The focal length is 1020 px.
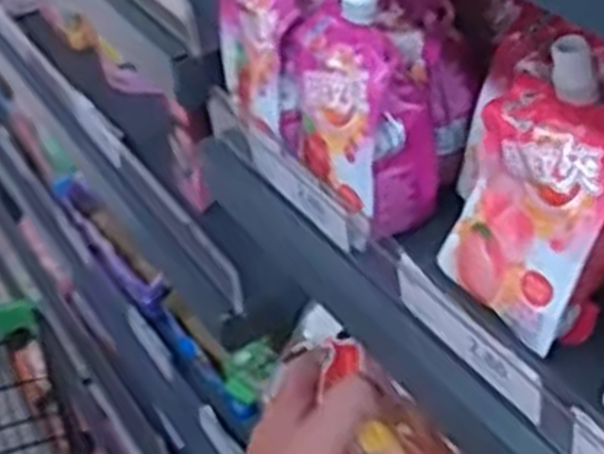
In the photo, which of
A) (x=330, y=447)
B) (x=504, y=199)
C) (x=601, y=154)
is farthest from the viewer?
(x=330, y=447)

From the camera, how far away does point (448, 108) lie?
56.3 cm

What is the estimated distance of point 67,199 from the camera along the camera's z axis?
52.11 inches

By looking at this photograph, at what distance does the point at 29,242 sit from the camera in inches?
68.84

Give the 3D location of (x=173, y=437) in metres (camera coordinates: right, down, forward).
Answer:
(-0.172, 0.279, 1.367)

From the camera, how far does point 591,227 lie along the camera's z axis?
17.43 inches

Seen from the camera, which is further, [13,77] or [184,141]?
[13,77]

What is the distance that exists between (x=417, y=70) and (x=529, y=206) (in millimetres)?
112

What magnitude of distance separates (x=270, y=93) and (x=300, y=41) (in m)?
0.048

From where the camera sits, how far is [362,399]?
574mm

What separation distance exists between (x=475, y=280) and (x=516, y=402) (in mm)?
68

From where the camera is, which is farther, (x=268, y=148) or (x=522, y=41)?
(x=268, y=148)

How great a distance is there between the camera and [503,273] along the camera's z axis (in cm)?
48.5

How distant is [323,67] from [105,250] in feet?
2.528

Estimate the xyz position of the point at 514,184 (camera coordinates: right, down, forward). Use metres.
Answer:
(0.102, -0.020, 0.483)

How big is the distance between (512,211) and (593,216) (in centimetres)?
5.2

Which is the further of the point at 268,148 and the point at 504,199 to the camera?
the point at 268,148

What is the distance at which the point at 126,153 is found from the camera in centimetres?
93.2

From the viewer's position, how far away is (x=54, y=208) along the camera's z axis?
1319 mm

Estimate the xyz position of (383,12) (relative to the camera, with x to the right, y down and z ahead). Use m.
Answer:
(0.045, -0.119, 0.559)

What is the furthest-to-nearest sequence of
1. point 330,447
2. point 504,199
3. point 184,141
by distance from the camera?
point 184,141 → point 330,447 → point 504,199

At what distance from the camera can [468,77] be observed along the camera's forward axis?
22.12 inches

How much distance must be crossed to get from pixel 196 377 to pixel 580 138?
2.301 ft
